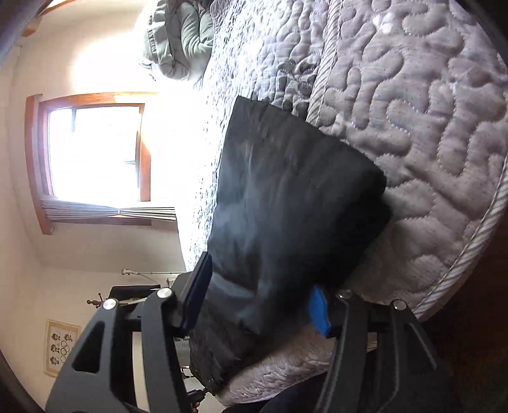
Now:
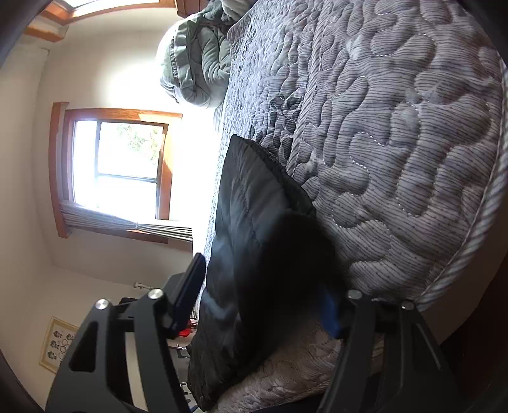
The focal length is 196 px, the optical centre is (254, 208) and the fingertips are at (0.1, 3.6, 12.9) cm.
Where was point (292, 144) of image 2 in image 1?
[308, 108]
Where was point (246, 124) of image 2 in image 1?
[244, 91]
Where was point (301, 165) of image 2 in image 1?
[323, 128]
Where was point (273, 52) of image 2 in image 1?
[279, 19]
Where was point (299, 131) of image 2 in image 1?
[318, 95]
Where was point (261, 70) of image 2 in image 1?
[262, 36]
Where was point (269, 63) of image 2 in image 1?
[273, 29]
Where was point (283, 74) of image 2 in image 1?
[292, 40]
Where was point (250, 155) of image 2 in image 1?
[276, 113]
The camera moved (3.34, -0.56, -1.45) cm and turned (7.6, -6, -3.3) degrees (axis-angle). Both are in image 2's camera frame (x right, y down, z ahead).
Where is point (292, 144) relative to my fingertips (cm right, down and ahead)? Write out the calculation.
In image 1: (308, 108)
Lens distortion: too large to triangulate
Depth by eye: about 15.7 cm
Right of the camera: about 3.2 cm
Down from the camera: about -5.4 cm
From the fingertips = (right, down, depth) - fingertips = (3.2, -5.4, 15.7) - (0.1, 3.6, 12.9) = (3.1, -9.0, 2.8) cm
Between the fingers? no
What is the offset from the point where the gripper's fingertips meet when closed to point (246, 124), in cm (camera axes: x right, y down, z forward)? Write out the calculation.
In image 1: (244, 91)
Lens distortion: significant, but it mostly cancels in the depth
Without the rotation = (244, 91) rotated by (-7.6, 6, 3.3) degrees = (270, 124)
Shift in x = 270 - 246 = 24 px
Pixels from centre = 270 - 254 = 16 px
Depth = (focal length * move right - pixels from centre * move ahead) / shift = (196 * 3.34 - 16 * (-1.45)) / 24 = (654.64 - (-23.2)) / 24 = 677.84 / 24 = 28.2 cm
Right of the camera: about -1.2 cm
Down from the camera: about -13.0 cm
From the fingertips = (right, down, depth) - fingertips = (-1.2, -13.0, 28.2) - (0.1, 3.6, 12.9) = (-1.3, -16.6, 15.3) cm
Between the fingers? no
